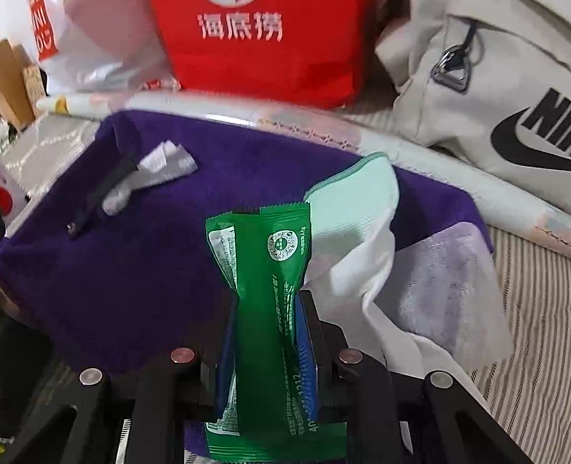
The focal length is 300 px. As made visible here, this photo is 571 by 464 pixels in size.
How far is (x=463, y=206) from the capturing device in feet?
0.599

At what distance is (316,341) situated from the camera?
87 millimetres

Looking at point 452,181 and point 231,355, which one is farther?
point 452,181

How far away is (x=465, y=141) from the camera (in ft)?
0.673

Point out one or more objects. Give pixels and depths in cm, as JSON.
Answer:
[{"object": "green packet", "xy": [266, 280], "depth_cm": 12.6}, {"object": "beige sling bag", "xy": [505, 85], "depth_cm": 16.3}, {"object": "mint cuff", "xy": [358, 202], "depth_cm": 18.1}]

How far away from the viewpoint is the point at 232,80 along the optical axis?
29.9 centimetres

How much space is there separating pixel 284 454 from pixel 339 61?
28.7 centimetres

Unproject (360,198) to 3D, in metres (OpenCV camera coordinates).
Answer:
(0.047, -0.021, 0.182)

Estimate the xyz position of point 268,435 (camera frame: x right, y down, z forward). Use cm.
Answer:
(-0.5, 7.4, 9.1)

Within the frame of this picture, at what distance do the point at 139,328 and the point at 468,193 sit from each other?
0.821 ft

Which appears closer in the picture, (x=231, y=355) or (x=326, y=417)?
(x=326, y=417)

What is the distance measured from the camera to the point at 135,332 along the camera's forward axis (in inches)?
7.02

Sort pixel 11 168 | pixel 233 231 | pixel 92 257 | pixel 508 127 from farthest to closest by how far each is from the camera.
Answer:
pixel 11 168 → pixel 92 257 → pixel 508 127 → pixel 233 231

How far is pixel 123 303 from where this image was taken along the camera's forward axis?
0.623 feet

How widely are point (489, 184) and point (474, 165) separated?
0.025 meters

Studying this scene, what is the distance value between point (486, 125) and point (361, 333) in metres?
0.187

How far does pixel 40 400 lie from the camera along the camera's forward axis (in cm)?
14.6

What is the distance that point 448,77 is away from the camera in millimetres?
189
